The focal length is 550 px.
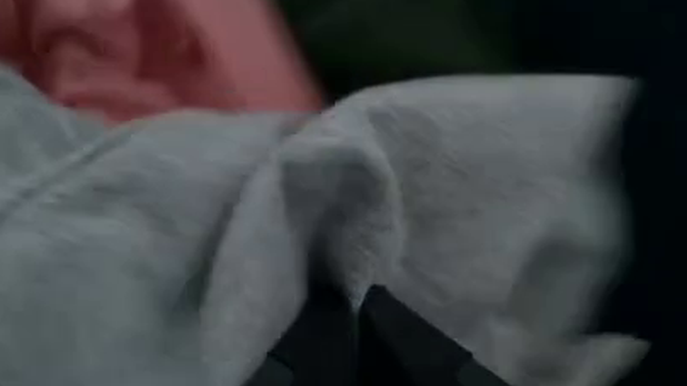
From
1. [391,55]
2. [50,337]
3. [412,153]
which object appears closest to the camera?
[50,337]

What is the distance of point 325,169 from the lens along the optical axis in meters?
0.102

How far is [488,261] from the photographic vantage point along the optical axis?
12.8 centimetres

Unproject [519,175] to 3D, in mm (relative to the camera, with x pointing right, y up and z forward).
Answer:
(40, 4, 131)

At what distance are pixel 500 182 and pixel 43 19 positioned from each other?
0.379 feet

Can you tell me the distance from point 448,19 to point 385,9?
2.0cm

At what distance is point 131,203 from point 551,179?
0.314ft

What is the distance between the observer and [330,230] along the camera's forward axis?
10.5cm

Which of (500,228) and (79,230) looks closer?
(79,230)

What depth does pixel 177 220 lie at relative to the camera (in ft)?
0.339

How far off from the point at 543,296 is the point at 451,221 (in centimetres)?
4.4

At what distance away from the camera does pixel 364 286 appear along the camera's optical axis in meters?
0.102

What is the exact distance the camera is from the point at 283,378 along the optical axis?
0.217 ft

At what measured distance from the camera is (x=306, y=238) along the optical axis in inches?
4.09

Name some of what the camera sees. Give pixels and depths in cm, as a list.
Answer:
- grey garment (90, 227): 9.8 cm

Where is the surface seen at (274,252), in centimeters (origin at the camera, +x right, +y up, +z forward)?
(-1.2, -1.1, 9.8)

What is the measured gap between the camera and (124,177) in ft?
0.336

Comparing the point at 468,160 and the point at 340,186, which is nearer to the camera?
the point at 340,186
